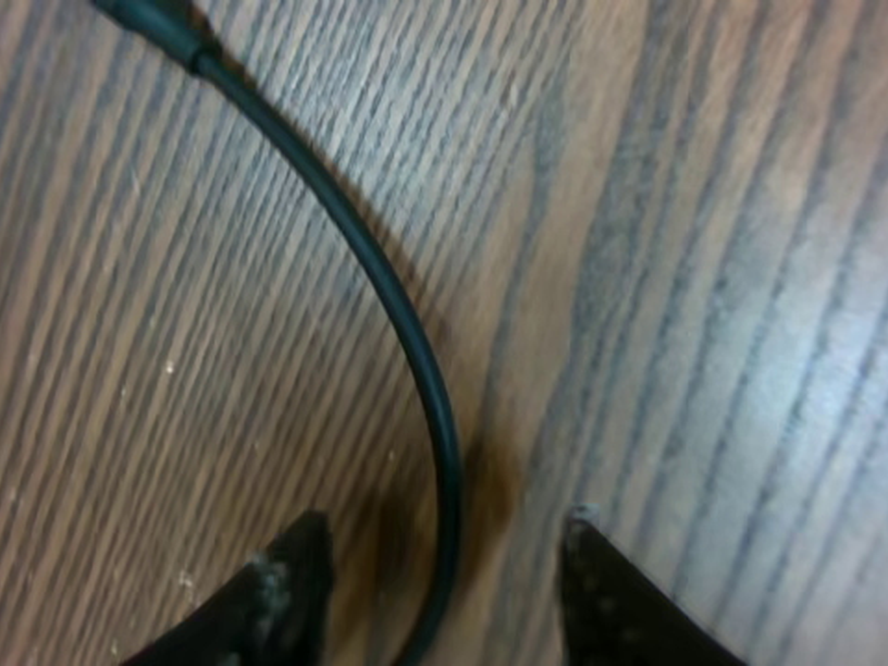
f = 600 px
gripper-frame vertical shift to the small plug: 73 mm up.
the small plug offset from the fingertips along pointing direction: 44 mm.
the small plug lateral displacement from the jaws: 45 mm to the left.
